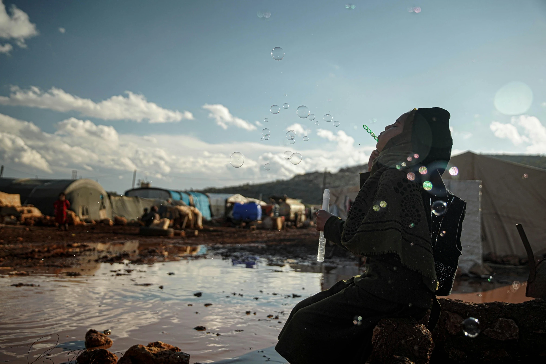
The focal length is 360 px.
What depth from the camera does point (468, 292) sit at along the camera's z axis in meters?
6.23

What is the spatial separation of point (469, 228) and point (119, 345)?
7772mm

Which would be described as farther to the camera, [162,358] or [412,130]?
[162,358]

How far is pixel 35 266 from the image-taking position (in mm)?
6516

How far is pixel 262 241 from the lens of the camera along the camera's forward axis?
15109 mm

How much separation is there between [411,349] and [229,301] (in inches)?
133

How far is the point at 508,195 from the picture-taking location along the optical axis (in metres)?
11.4

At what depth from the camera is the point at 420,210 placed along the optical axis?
1.74 meters

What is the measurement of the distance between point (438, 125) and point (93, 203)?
851 inches

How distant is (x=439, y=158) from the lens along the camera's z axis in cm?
194

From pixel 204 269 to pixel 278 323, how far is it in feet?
12.5

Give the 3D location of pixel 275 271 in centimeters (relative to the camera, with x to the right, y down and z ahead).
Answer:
(5, 189, 755)

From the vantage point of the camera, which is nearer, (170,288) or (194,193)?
(170,288)

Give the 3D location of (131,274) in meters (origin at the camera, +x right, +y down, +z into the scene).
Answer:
(-2.47, 1.61, 6.28)

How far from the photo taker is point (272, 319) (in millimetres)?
3996

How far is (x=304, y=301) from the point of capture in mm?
2002

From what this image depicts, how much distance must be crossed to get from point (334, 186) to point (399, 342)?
75.4m

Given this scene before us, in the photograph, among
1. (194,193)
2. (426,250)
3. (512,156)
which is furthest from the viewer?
(512,156)

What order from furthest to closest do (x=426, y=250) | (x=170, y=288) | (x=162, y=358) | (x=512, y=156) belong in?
(x=512, y=156) → (x=170, y=288) → (x=162, y=358) → (x=426, y=250)

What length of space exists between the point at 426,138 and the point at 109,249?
9.63 metres

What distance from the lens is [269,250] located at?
12086 millimetres

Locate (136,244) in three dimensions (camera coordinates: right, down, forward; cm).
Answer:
(-435, 198, 1138)

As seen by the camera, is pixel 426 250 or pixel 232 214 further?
pixel 232 214
